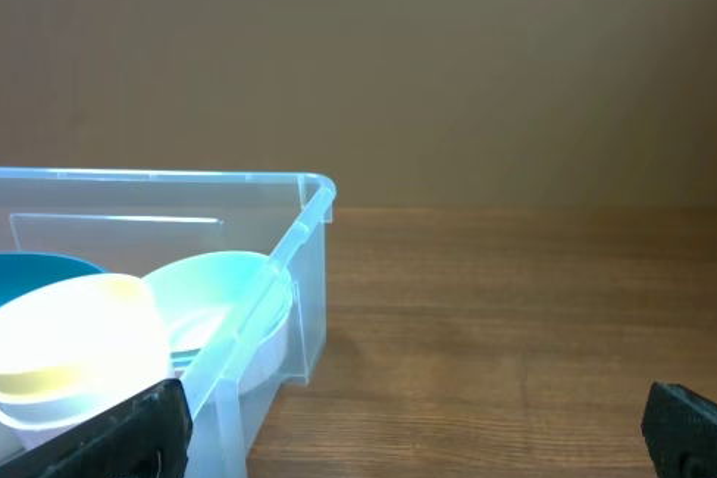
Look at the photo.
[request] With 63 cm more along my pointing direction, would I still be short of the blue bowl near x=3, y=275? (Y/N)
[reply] N
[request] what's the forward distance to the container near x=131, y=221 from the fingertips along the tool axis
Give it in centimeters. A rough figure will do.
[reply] 28
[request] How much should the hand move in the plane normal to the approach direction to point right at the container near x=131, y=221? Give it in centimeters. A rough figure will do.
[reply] left 25 / down 8
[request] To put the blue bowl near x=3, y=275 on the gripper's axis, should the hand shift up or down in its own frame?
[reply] down
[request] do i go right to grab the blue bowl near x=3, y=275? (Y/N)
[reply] N
